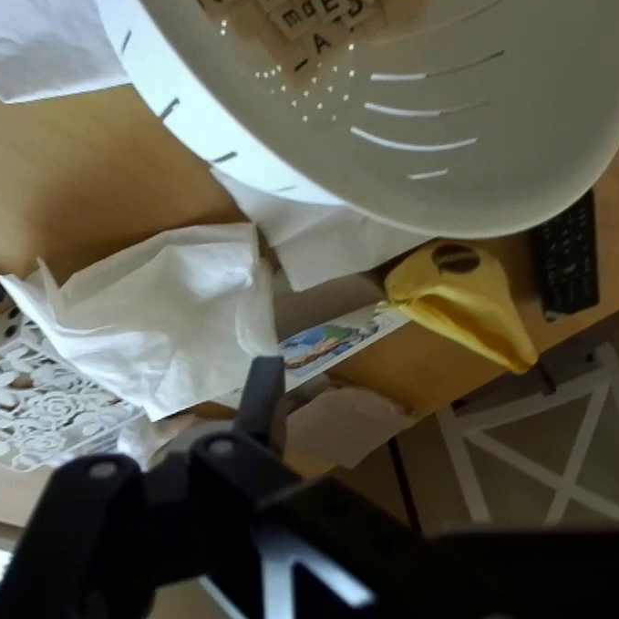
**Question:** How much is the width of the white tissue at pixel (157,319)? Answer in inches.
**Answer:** Approximately 6.6 inches.

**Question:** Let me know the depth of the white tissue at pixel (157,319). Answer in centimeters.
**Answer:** The camera is 53.4 centimeters from the white tissue at pixel (157,319).

